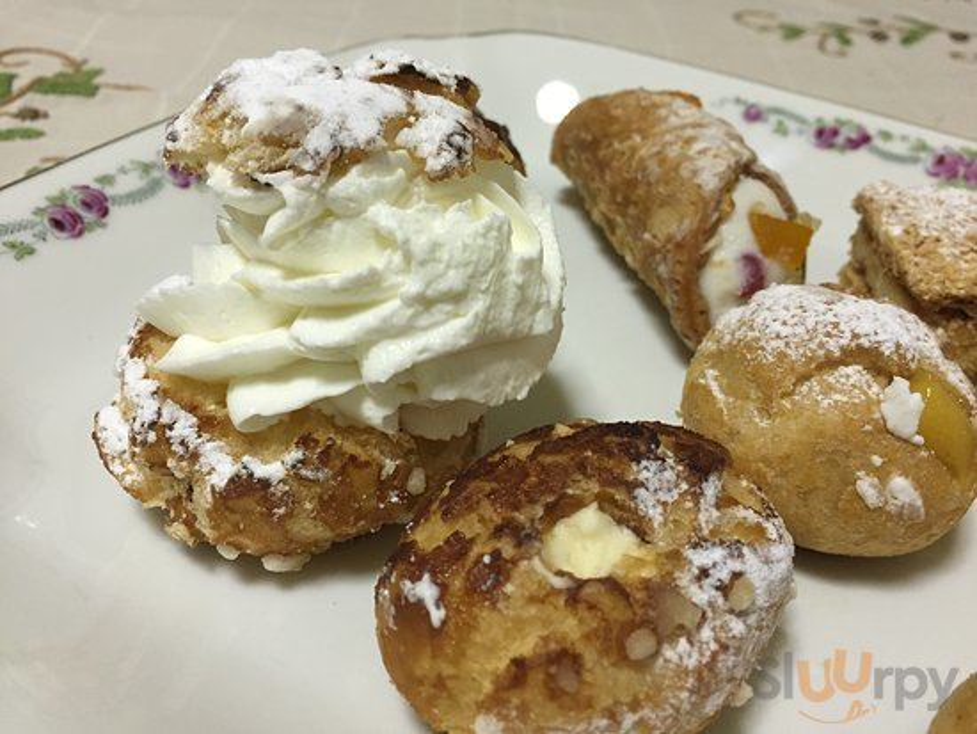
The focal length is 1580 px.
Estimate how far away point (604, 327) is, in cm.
23.5
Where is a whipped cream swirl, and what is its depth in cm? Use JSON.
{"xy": [370, 297], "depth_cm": 18.2}
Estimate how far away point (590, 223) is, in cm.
25.6
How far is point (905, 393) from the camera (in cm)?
18.7
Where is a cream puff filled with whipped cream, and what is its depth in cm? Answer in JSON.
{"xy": [333, 306], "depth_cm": 18.4}
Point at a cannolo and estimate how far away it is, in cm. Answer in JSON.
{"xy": [683, 201], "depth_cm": 22.7}
